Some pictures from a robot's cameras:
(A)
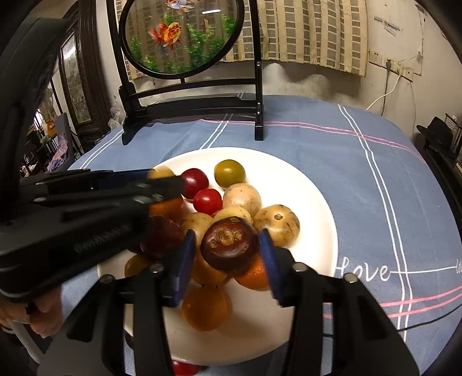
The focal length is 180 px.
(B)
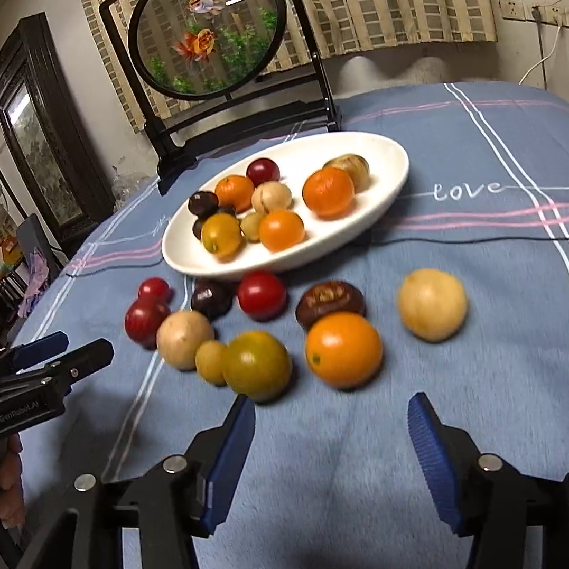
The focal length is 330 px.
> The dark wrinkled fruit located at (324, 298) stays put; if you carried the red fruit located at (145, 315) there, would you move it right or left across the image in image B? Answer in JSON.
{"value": "right"}
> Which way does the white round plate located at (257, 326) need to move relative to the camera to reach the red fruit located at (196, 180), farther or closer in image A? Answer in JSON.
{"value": "farther"}
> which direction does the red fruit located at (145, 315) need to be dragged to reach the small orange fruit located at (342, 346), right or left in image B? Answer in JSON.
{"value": "right"}
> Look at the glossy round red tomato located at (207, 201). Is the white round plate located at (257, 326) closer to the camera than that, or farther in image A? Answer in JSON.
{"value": "closer"}
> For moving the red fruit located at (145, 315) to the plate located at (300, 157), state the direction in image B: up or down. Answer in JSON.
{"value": "up"}
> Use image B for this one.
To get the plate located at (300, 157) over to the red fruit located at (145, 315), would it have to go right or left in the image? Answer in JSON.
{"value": "left"}
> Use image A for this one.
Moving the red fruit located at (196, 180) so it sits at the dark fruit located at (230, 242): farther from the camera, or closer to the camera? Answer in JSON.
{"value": "closer"}
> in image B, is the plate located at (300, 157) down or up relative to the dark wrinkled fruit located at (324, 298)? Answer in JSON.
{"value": "up"}
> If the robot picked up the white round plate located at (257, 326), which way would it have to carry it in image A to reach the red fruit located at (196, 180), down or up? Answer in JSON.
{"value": "up"}
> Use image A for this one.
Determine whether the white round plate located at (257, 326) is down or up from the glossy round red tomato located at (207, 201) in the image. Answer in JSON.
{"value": "down"}
